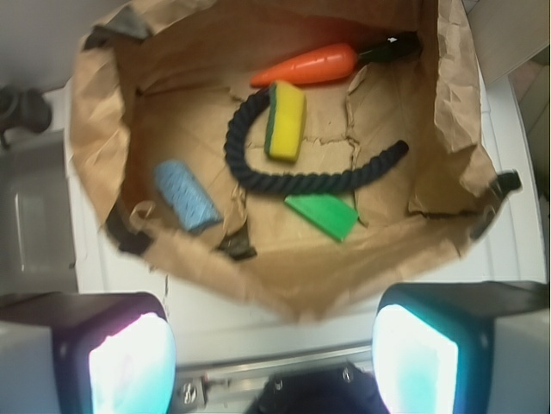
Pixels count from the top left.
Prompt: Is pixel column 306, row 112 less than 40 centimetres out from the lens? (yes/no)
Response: yes

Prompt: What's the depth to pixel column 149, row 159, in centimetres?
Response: 26.1

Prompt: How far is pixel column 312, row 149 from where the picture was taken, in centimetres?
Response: 26.4

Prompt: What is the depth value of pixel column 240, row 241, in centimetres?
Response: 25.1

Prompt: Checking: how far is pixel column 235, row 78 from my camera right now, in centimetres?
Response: 26.7

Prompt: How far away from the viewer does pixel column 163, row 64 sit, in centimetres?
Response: 23.7

